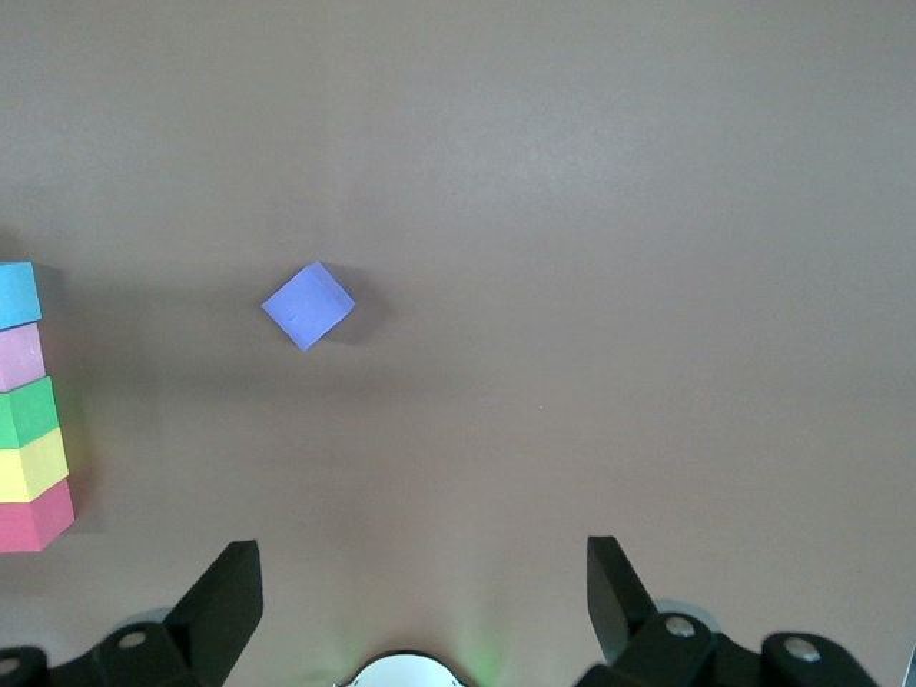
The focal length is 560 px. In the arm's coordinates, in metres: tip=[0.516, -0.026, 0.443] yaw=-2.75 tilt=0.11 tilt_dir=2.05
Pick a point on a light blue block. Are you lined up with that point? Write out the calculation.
Light blue block: pixel (309, 304)
Going straight down, the gripper lands at: (442, 306)
Gap right in the picture ≈ -0.127 m
Gap up in the picture ≈ 0.014 m
Picture right, in the arm's axes = (cos(yaw), sin(yaw)) = (cos(-2.75), sin(-2.75)) = (-0.924, -0.382)
Picture up, in the arm's axes = (-sin(yaw), cos(yaw)) = (0.382, -0.924)
Move = gap right * picture right + gap up * picture up = -0.127 * (-0.924, -0.382) + 0.014 * (0.382, -0.924) = (0.123, 0.036) m
Goal = tip + move = (0.516, -0.026) + (0.123, 0.036) = (0.639, 0.010) m
Length of the move = sqrt(0.123^2 + 0.036^2) = 0.128 m
Lined up (within 0.02 m)? 0.128 >= 0.02, so no
